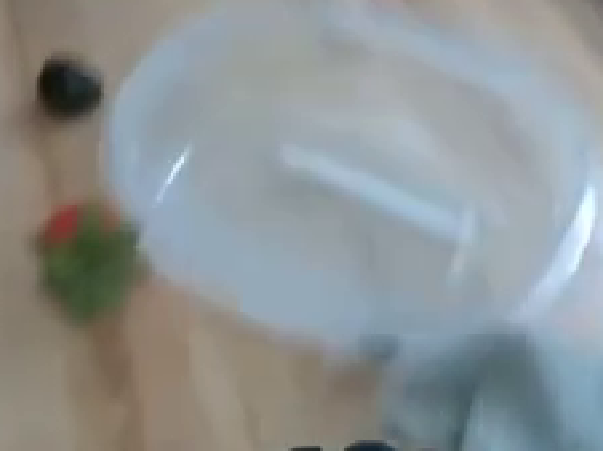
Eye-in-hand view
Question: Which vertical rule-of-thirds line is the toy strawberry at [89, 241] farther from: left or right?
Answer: right

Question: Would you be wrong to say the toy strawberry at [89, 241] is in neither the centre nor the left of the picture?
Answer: yes

